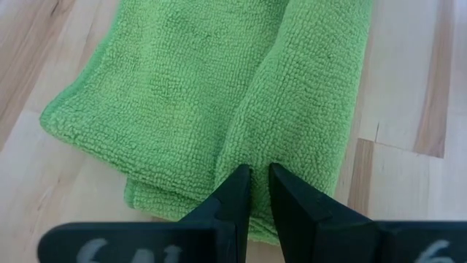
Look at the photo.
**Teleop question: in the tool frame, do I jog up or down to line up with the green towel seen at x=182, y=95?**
Up.

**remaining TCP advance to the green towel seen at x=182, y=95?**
1.9 cm.

